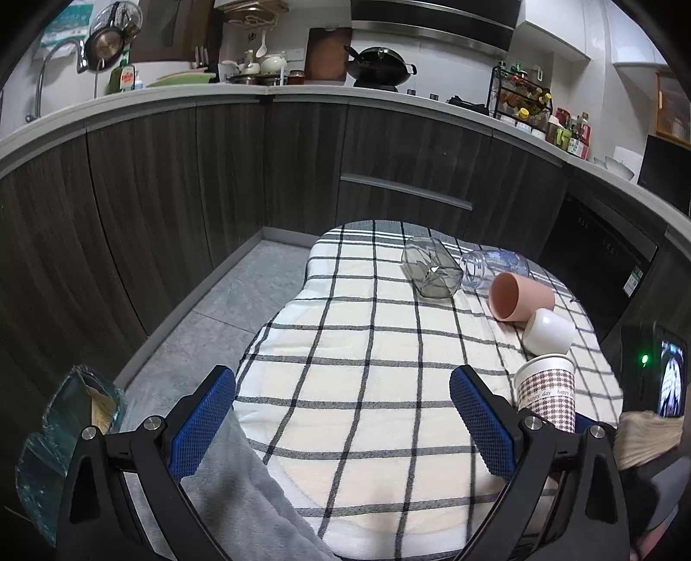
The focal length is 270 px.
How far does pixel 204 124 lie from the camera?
2.177 ft

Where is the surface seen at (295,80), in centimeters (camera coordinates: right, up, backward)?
(-27.1, 123.9, -115.5)

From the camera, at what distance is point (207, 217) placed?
34.05 inches

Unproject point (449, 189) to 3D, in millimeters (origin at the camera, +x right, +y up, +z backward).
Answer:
(453, 436, -987)

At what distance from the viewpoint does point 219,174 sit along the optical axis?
2.780 feet

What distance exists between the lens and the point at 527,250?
1.008 meters

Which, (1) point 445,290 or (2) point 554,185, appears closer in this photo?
(1) point 445,290

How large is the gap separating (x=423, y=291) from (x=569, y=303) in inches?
14.85

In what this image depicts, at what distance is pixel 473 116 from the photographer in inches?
29.67

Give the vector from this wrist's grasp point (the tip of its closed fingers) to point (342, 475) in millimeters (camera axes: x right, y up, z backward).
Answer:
(1, -114, -49)

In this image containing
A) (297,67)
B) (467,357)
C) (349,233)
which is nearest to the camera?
(467,357)

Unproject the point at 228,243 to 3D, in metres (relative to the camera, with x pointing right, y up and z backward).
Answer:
(-0.493, 0.217, -1.064)

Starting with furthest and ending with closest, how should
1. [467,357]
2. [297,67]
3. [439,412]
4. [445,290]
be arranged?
1. [297,67]
2. [445,290]
3. [467,357]
4. [439,412]

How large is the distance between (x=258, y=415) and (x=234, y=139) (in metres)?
1.021

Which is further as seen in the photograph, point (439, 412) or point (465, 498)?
point (439, 412)

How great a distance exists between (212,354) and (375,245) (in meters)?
0.670

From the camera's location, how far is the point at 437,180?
980 mm

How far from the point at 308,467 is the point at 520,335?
341 mm

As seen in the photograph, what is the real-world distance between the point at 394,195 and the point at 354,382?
3.236 ft

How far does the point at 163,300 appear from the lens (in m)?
0.745

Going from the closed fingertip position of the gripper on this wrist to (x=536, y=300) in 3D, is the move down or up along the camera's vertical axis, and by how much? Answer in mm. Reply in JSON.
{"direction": "up", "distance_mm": 25}

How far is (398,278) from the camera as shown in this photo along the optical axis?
1.322 feet

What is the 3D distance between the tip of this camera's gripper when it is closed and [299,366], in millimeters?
144

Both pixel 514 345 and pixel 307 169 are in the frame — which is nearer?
pixel 514 345

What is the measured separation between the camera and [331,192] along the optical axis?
1.139 m

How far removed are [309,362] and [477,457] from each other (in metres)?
0.197

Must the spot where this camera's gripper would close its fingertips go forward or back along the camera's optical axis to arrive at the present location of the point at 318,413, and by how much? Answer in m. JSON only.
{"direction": "forward", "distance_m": 0.093}
